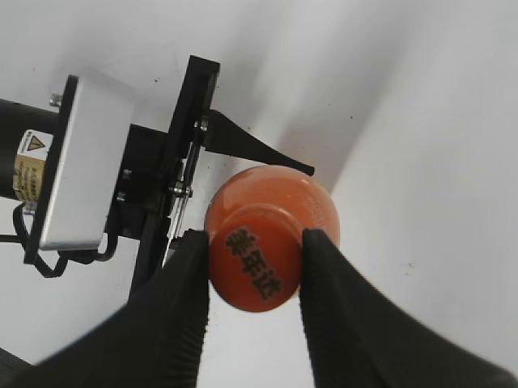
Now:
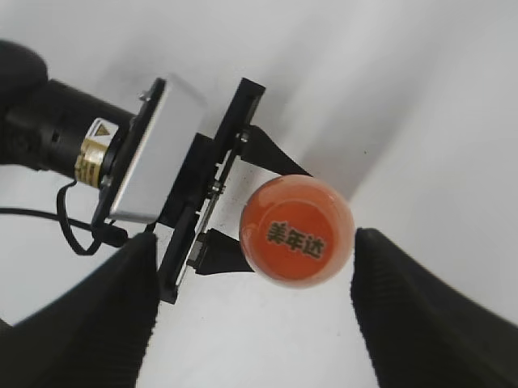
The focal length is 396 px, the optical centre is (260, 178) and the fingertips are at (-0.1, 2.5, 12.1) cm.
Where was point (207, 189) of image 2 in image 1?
[169, 192]
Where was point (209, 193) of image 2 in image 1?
[174, 195]
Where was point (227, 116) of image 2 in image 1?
[179, 103]
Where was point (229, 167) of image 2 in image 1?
[195, 161]
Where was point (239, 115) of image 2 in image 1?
[195, 100]
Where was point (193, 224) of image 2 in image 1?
[160, 232]
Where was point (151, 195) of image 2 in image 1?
[86, 219]
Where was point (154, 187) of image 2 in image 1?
[89, 209]
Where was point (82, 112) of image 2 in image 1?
[11, 125]
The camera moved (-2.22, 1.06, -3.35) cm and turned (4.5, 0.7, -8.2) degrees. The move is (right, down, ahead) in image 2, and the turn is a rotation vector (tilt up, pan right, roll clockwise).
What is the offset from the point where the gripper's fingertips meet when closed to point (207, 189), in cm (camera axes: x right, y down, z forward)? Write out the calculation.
Match in image 1: (169, 192)
Lens distortion: small
Without the rotation = (169, 192) rotated by (-4.5, -0.7, 8.2) degrees = (160, 210)
Shift in x = 160 - 207 = -47 px
Pixels from centre = 160 - 260 = -100 px
Depth = (focal length * move right - pixels from centre * move ahead) / shift = (396 * (-2.22) - (-100) * (-3.35)) / (-47) = (-879.12 - 335) / (-47) = -1214.12 / (-47) = 25.8 cm
Right of the camera = (x - centre x) * depth / focal length = (207 - 260) * 25.8 / 396 = -3.5 cm
Down from the camera = (y - centre y) * depth / focal length = (189 - 178) * 25.8 / 396 = 0.7 cm
From the fingertips = (right, down, depth) - fingertips = (-3.5, 0.7, 25.8) - (-0.1, 2.5, 12.1) = (-3.4, -1.8, 13.7) cm
Between the fingers? no
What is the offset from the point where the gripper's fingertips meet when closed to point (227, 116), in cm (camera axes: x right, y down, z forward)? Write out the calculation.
Match in image 1: (179, 103)
Lens distortion: small
Without the rotation = (179, 103) rotated by (-4.5, -0.7, 8.2) degrees = (184, 124)
Shift in x = 184 - 227 = -43 px
Pixels from centre = 184 - 260 = -76 px
Depth = (focal length * move right - pixels from centre * move ahead) / shift = (396 * (-2.22) - (-76) * (-3.35)) / (-43) = (-879.12 - 254.6) / (-43) = -1133.72 / (-43) = 26.4 cm
Right of the camera = (x - centre x) * depth / focal length = (227 - 260) * 26.4 / 396 = -2.2 cm
Down from the camera = (y - centre y) * depth / focal length = (116 - 178) * 26.4 / 396 = -4.1 cm
From the fingertips = (right, down, depth) - fingertips = (-2.2, -4.1, 26.4) - (-0.1, 2.5, 12.1) = (-2.1, -6.6, 14.3) cm
Between the fingers? no
